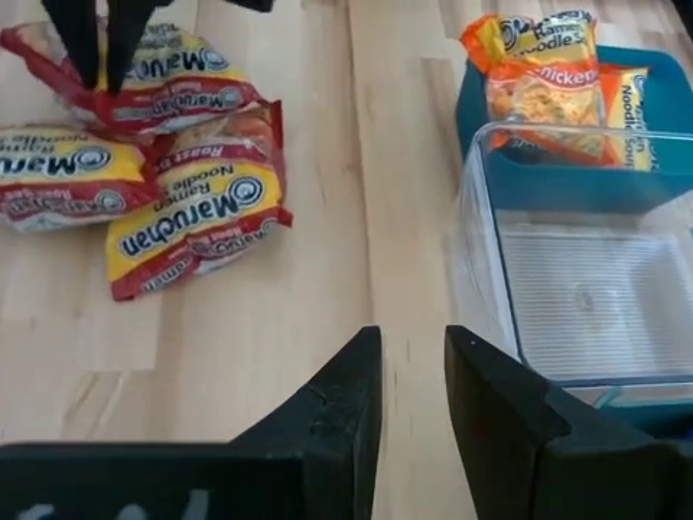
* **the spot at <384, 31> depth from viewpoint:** 444 millimeters
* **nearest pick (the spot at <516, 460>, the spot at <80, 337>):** the spot at <516, 460>
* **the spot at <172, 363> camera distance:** 291 millimeters
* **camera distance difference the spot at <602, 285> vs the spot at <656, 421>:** 97 millimeters
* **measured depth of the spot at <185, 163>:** 305 millimeters
